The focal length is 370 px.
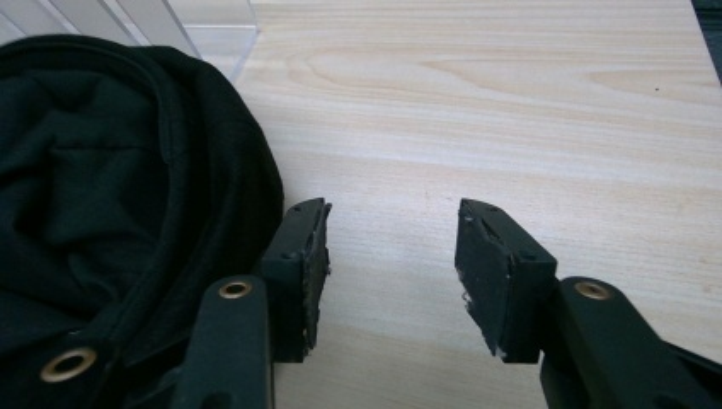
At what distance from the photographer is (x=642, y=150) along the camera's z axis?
0.166 meters

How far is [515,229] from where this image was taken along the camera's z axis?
83mm

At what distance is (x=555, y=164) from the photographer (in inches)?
6.63

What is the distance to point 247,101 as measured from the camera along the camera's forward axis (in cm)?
21.6

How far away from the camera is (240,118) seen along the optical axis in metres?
0.134

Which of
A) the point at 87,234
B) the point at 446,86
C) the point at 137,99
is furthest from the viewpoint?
the point at 446,86

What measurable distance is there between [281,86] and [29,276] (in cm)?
14.9

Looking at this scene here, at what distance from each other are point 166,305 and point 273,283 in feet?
0.109

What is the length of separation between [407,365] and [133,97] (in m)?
0.156

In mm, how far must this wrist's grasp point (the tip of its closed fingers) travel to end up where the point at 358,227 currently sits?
54

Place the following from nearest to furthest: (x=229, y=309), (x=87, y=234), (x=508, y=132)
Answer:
1. (x=229, y=309)
2. (x=87, y=234)
3. (x=508, y=132)

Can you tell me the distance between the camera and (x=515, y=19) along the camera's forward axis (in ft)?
0.723

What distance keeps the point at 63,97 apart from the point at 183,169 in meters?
0.087

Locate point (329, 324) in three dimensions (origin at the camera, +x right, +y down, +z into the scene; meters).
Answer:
(-0.012, 0.048, 0.147)

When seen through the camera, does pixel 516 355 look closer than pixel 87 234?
Yes

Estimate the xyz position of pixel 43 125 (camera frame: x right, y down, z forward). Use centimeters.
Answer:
(-12.1, -3.0, 14.0)

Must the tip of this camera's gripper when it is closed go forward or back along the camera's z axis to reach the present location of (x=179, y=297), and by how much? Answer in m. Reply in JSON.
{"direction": "back", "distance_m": 0.026}

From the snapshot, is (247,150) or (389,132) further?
(389,132)

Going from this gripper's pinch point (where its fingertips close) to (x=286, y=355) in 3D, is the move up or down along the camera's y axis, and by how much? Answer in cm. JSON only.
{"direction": "down", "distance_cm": 2.4}

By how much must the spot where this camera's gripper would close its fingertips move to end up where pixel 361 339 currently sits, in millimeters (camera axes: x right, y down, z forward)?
(-8, 46, 30)

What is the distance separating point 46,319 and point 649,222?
225mm

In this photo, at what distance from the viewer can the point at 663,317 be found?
5.20 inches

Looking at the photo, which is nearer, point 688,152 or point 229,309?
point 229,309

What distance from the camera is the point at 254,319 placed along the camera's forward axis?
2.35 inches

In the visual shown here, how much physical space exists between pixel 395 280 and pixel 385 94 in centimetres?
10.5

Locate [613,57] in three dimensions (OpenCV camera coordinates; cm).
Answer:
(13.5, -7.8, 19.6)

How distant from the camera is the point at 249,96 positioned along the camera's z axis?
8.56 inches
